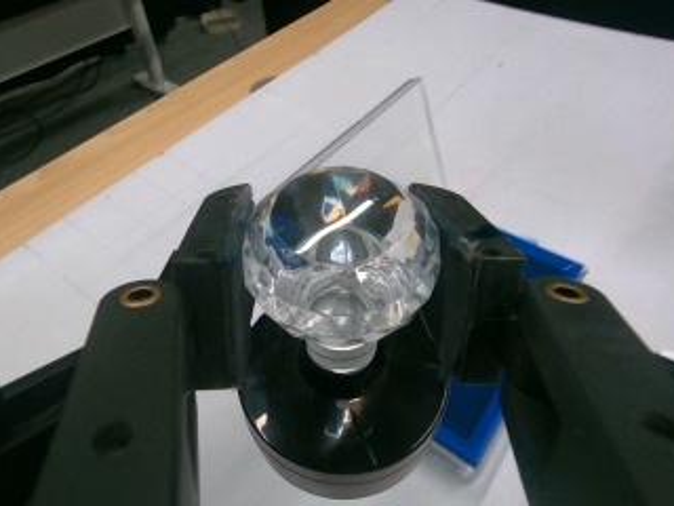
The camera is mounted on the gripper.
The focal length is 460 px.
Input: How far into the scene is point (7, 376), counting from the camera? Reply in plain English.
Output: The estimated depth of point (7, 376) from the camera is 232 mm.
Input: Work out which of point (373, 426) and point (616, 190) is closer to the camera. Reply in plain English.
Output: Between point (373, 426) and point (616, 190), the lens is nearest to point (373, 426).
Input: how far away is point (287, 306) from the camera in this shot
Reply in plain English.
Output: The distance from the camera to point (287, 306) is 87 mm.
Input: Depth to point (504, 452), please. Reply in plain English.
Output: Point (504, 452) is at a depth of 211 mm.
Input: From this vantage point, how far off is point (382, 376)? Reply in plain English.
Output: The z-distance from the camera to point (382, 376) is 109 mm.
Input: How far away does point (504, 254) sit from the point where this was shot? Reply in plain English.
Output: Seen from the camera, point (504, 254) lies at a depth of 83 mm.
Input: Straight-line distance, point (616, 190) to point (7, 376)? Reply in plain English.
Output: The distance of point (616, 190) from point (7, 376) is about 394 mm.
